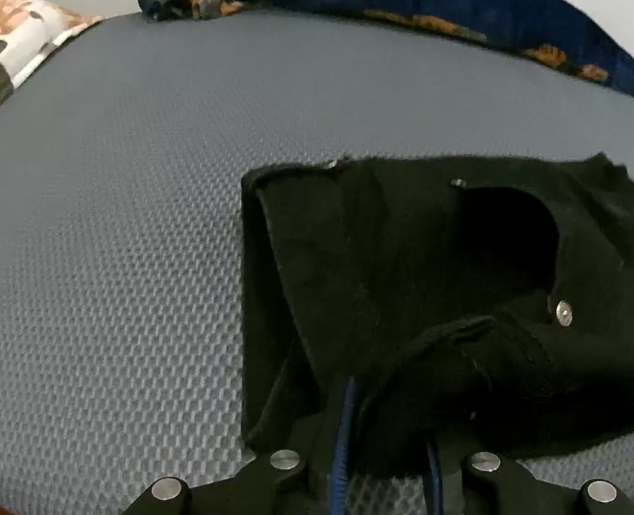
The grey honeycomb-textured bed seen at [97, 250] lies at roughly 208 millimeters from the camera.
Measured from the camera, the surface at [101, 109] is 303 millimeters away.
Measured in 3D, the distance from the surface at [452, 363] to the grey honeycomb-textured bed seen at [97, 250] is 203 millimeters.
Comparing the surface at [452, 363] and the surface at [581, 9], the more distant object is the surface at [581, 9].
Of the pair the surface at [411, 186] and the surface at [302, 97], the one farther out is the surface at [302, 97].
